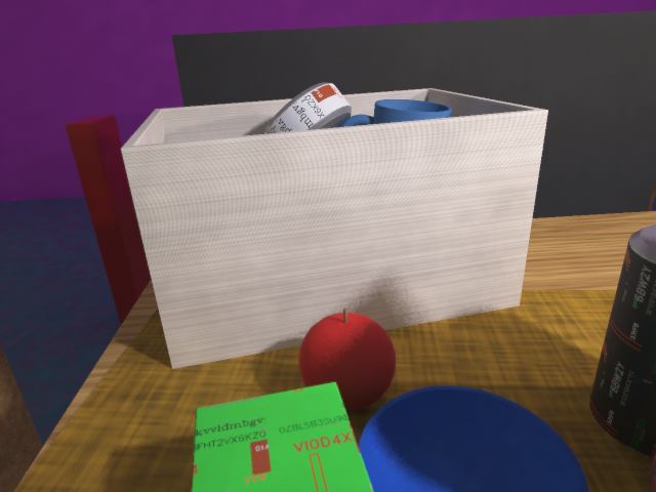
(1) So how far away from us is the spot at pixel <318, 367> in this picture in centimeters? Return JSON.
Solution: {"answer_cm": 27.8}
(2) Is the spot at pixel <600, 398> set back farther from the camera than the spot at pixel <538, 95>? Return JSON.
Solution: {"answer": false}
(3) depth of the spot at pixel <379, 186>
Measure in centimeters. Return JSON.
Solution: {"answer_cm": 33.1}
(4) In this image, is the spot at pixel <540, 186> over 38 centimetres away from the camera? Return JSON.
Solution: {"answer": true}
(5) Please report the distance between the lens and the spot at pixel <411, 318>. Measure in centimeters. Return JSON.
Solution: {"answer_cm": 38.5}
